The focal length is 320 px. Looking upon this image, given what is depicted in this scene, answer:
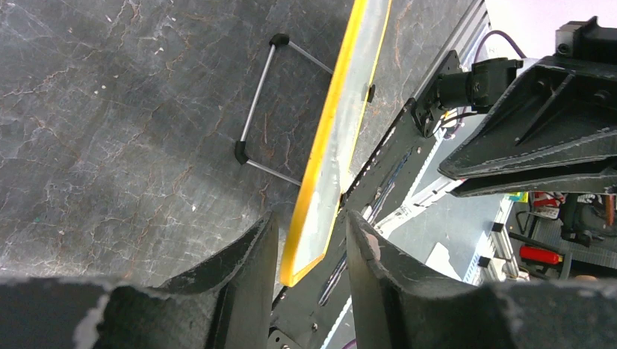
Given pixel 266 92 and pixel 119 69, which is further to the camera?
pixel 266 92

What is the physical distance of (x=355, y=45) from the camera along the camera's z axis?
165 millimetres

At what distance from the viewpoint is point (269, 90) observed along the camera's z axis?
1.228 ft

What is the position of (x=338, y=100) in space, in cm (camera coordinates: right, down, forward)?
(1.5, -3.6, 15.9)

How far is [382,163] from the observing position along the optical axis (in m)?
0.526

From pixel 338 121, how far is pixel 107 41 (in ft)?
0.718

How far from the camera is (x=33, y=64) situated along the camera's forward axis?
9.47 inches

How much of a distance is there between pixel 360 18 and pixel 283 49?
234mm

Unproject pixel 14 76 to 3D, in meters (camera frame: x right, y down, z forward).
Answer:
(-0.210, -0.070, 0.234)

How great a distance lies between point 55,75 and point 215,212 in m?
0.177

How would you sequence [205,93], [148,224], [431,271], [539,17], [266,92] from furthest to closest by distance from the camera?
[539,17] → [266,92] → [205,93] → [148,224] → [431,271]

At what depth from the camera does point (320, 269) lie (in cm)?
44.8

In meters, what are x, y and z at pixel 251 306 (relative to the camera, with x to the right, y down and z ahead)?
(-0.015, 0.035, 0.086)

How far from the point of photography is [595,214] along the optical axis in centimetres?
324.0

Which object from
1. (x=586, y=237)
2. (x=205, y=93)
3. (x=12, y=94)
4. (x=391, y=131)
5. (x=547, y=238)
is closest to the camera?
(x=12, y=94)

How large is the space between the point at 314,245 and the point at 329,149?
73 millimetres

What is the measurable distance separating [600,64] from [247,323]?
0.673ft

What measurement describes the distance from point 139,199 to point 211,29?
0.179m

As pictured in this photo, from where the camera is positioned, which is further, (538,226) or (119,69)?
(538,226)

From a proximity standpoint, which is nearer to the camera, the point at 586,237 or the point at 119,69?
the point at 119,69

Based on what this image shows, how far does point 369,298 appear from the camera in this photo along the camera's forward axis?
0.082 m

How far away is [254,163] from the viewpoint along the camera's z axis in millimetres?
366

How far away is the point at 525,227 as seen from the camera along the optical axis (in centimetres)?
386.7
